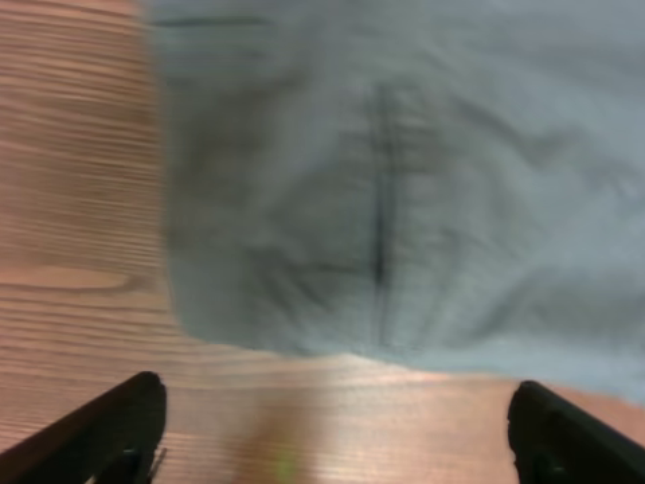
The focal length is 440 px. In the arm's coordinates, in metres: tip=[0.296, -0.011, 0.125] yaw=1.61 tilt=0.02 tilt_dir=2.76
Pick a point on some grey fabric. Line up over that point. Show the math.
Grey fabric: pixel (468, 170)
Where the gripper would land: (336, 195)
Gap right in the picture: about 0.064 m
Gap up in the picture: about 0.014 m
Picture right, in the arm's axes = (cos(yaw), sin(yaw)) = (cos(1.61), sin(1.61)) = (-0.039, 0.999)
Picture up, in the arm's axes = (-sin(yaw), cos(yaw)) = (-0.999, -0.039)
Move = gap right * picture right + gap up * picture up = 0.064 * (-0.039, 0.999) + 0.014 * (-0.999, -0.039) = (-0.016, 0.063) m
Goal = tip + move = (0.296, -0.011) + (-0.016, 0.063) = (0.280, 0.052) m
Distance to move = sqrt((-0.016)^2 + 0.063^2) = 0.065 m
Already lined up (within 0.02 m)? 0.065 >= 0.02, so no
